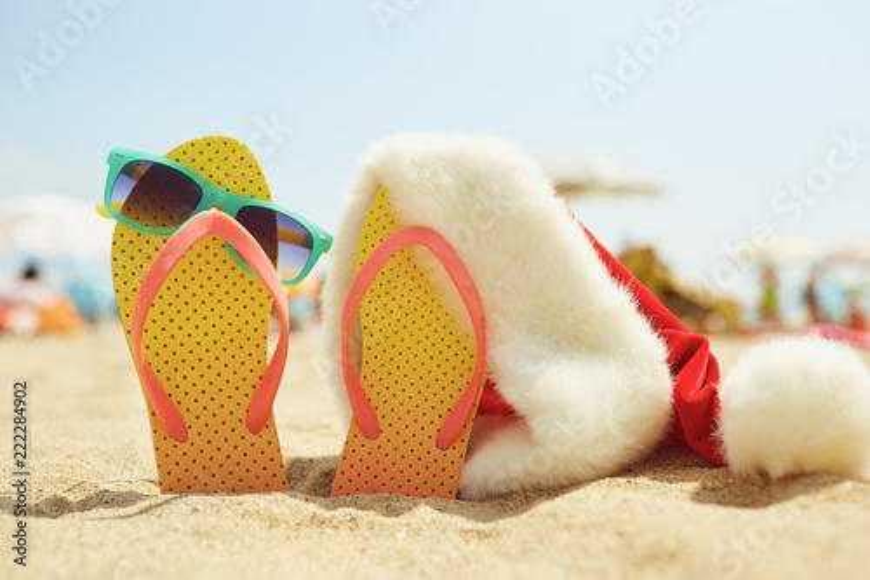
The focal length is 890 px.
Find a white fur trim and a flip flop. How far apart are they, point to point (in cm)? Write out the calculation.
White fur trim: at (526, 307), depth ≈ 53.6 cm
Flip flop: at (202, 343), depth ≈ 54.4 cm
Difference across the image ≈ 19.7 cm
Depth difference = 54.4 - 53.6 = 0.8 cm
Distance = √(difference across the image² + depth difference²) = √(19.7² + 0.8²) = 19.7 cm
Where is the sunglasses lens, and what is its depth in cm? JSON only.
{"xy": [155, 194], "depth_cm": 54.8}
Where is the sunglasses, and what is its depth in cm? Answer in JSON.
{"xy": [192, 195], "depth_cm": 55.4}
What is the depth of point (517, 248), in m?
0.540
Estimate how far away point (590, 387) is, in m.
0.507
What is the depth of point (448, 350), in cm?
55.8
